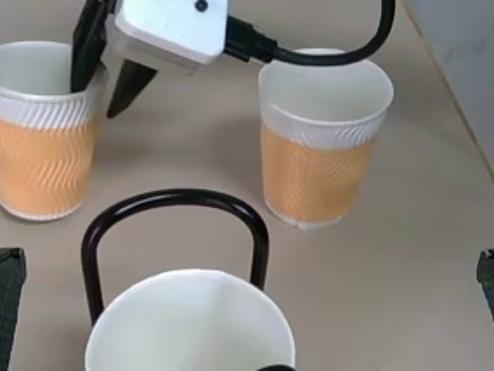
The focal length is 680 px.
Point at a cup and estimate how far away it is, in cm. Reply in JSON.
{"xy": [40, 127], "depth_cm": 35.4}
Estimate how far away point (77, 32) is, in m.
0.361
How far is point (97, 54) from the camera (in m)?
0.348
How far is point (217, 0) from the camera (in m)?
0.301
